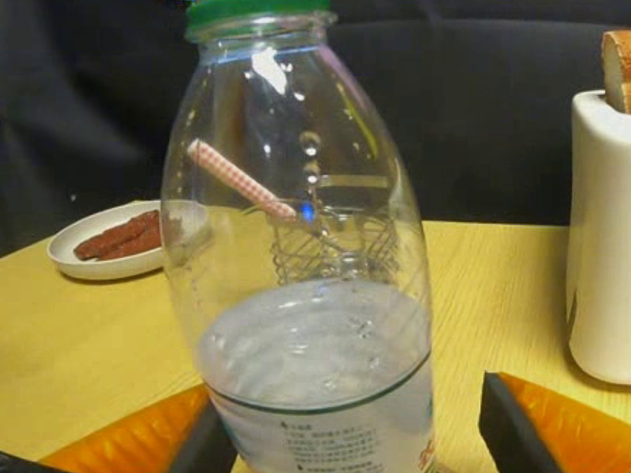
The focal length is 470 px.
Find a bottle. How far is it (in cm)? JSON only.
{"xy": [291, 228], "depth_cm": 8.6}
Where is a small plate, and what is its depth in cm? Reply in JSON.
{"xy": [106, 267], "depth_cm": 42.0}
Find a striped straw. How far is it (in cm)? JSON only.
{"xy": [202, 152], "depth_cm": 8.5}
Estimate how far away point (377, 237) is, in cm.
9.2
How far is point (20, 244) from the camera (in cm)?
83.1
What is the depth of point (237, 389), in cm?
9.1
